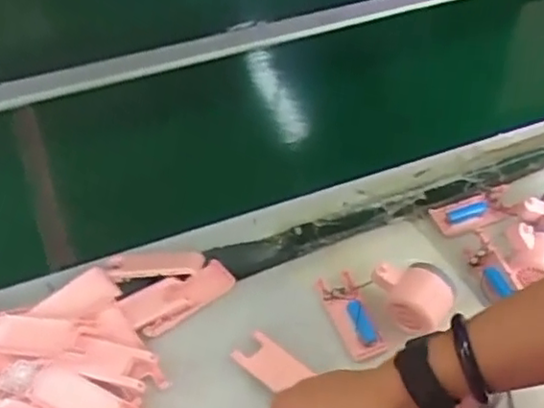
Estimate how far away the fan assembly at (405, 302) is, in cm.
64.9
